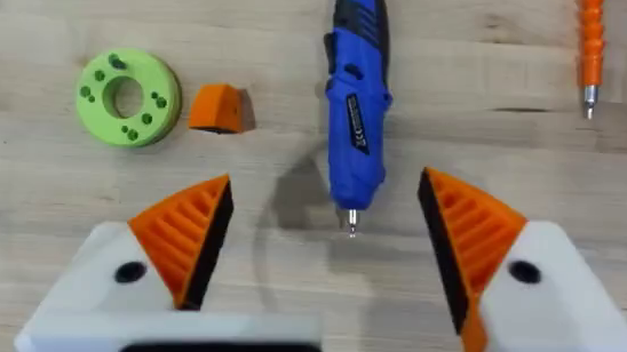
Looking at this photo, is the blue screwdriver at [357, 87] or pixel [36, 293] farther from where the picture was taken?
pixel [36, 293]
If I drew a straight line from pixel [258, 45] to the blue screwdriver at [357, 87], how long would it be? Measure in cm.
10.8 centimeters
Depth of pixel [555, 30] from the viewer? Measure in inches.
14.6 inches
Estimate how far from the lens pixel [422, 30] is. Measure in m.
0.375 meters
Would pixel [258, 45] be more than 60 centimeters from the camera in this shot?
no
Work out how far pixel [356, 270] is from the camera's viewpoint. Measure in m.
0.389 meters
